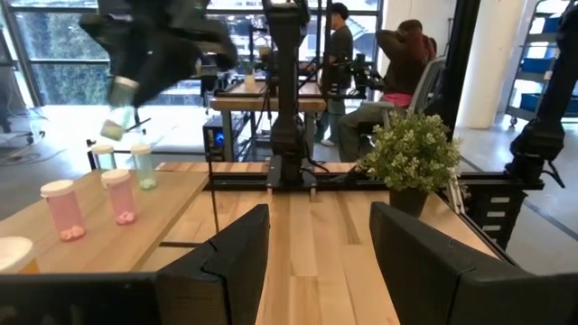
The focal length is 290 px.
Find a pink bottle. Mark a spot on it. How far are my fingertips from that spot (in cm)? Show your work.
Where the fingertips would meet: pixel (319, 216), depth ≈ 11.0 cm
Pink bottle: pixel (57, 192), depth ≈ 28.6 cm
Forward = object depth - fingertip depth = 28.6 - 11.0 = 17.6 cm
Right of the fingertips ≈ -24.2 cm
Down from the fingertips ≈ 0.8 cm
Distance = √(forward² + right² + down²) = √(17.6² + (-24.2)² + 0.8²) = 29.9 cm
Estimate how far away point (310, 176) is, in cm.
75.4
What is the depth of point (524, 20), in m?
3.903
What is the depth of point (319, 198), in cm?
70.5
